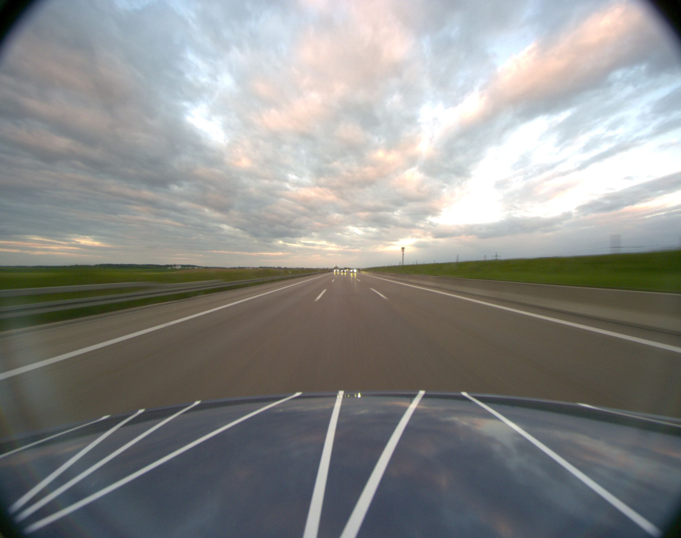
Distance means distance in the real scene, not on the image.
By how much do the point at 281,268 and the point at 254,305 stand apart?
38578 millimetres

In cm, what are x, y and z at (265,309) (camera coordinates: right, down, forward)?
(-329, 163, 1025)

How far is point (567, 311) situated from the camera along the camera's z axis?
24.2ft

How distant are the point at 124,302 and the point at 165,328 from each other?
12.9ft

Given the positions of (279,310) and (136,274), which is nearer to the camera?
(279,310)

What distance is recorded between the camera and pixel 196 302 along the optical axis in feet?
43.2

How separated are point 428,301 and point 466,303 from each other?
5.20 feet

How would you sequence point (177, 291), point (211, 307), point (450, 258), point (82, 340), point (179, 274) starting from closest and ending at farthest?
point (82, 340), point (211, 307), point (177, 291), point (179, 274), point (450, 258)

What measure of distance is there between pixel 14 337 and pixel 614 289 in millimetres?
16679

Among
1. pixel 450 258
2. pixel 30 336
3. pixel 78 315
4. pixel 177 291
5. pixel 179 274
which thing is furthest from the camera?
pixel 450 258

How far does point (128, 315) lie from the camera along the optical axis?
31.4ft

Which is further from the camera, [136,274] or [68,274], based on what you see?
[136,274]

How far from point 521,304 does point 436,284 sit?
8.53 meters

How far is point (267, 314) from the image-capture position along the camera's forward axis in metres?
9.22

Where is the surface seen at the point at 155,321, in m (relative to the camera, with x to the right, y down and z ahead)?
(-6.41, 1.72, 8.23)

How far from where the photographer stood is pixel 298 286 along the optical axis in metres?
23.7

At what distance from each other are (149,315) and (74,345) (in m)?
3.89

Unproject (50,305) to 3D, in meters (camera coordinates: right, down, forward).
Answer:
(-10.30, 1.21, 8.44)

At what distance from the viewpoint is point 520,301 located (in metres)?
9.37

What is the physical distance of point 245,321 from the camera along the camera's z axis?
797 centimetres

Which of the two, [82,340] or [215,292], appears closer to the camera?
[82,340]

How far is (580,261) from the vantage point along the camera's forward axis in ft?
105

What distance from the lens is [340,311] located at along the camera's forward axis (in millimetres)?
9426
